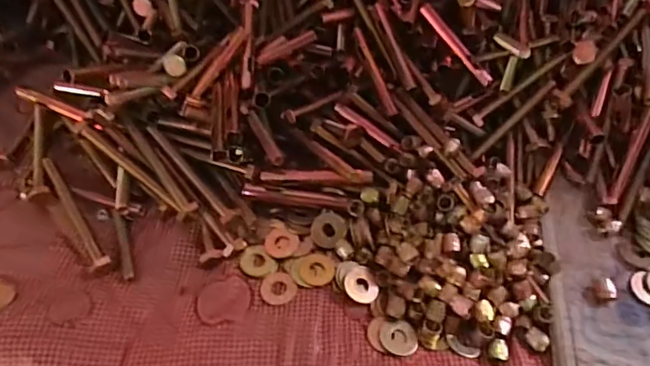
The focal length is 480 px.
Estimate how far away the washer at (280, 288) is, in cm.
32.3
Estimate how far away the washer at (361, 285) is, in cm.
32.5
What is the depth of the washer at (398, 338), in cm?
30.6
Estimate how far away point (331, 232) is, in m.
0.345
